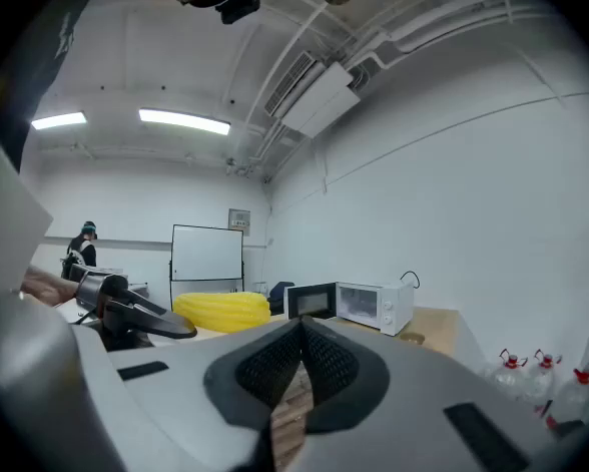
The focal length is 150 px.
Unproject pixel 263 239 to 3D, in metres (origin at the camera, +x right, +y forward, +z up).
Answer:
(-0.633, 3.097, -0.061)

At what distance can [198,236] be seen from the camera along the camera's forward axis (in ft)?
7.109

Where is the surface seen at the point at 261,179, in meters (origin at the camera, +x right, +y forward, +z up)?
(-0.731, 3.240, 1.249)

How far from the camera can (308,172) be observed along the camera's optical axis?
2.176m

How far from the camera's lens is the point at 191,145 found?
7.255ft

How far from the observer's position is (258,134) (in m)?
2.115

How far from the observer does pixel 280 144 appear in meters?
2.386

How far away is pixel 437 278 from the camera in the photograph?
764 mm

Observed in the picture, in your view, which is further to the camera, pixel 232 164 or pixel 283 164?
pixel 283 164

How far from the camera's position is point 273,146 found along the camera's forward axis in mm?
2309

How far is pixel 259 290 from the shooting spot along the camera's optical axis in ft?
9.483

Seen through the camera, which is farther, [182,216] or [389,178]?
[182,216]

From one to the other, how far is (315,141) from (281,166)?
979 mm

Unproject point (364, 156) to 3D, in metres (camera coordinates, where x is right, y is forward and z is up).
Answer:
(0.710, 1.372, 0.828)

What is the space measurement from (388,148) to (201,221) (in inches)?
117.56

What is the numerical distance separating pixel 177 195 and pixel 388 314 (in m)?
3.365

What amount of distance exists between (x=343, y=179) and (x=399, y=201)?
0.716m

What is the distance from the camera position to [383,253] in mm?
1151

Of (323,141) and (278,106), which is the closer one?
(278,106)

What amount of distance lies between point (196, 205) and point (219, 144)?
3.870ft

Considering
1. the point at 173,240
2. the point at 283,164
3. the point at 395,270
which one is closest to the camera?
the point at 395,270

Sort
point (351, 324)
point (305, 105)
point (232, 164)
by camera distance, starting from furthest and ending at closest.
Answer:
point (232, 164), point (305, 105), point (351, 324)

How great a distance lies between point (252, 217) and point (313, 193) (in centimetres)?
151.6
